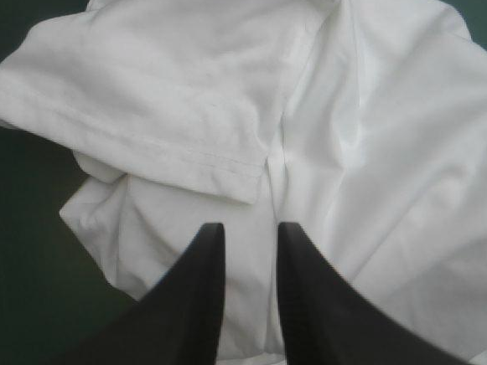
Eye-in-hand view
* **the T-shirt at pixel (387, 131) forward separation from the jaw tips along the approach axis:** 125 millimetres
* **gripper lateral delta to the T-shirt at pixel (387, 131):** 79 millimetres to the right
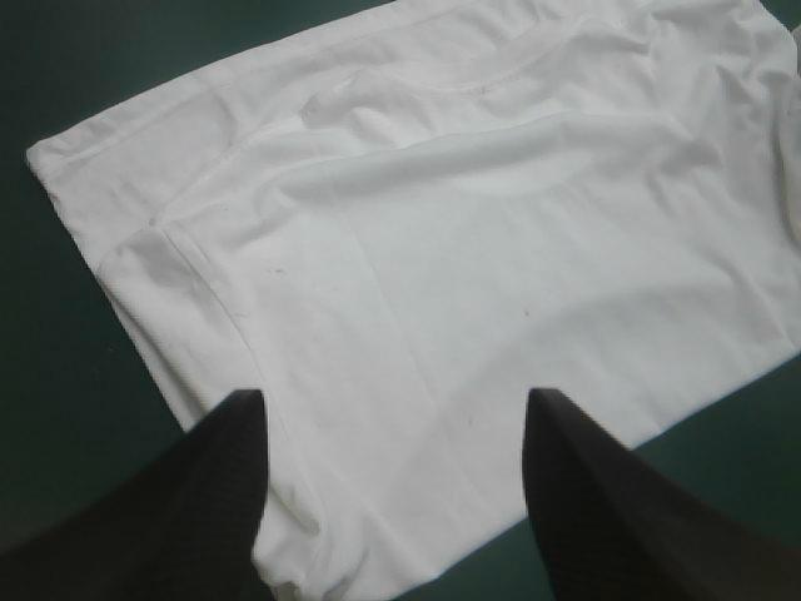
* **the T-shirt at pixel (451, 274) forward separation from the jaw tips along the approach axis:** 264 millimetres
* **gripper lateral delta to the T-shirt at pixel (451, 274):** 36 millimetres to the right
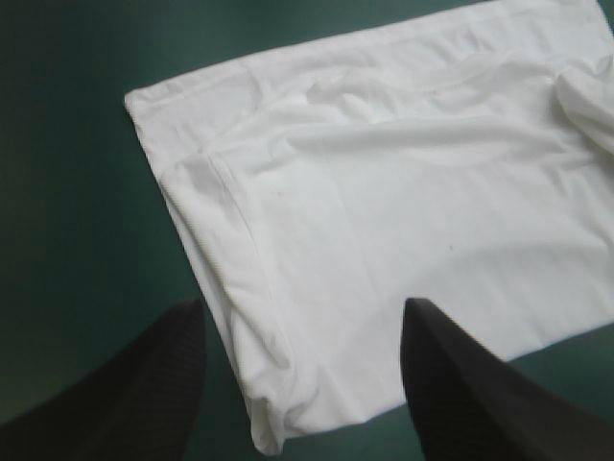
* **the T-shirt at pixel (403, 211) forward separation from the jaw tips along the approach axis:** 290 millimetres
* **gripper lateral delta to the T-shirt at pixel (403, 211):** 90 millimetres to the right
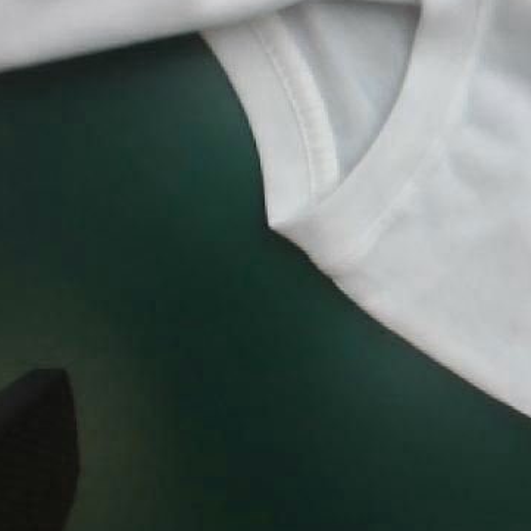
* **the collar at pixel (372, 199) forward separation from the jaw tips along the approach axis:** 126 millimetres
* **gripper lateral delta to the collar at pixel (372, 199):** 19 millimetres to the right
